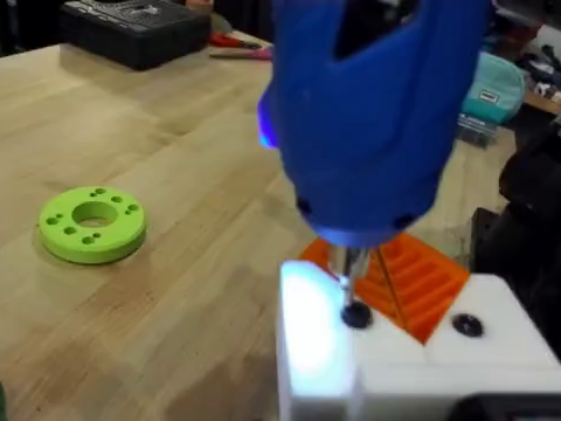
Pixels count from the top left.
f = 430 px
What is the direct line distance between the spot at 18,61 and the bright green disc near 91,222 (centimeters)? 38.8
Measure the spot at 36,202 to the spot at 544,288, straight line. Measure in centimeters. 46.8
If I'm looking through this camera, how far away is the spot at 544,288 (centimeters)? 38.5
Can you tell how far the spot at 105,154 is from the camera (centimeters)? 48.2
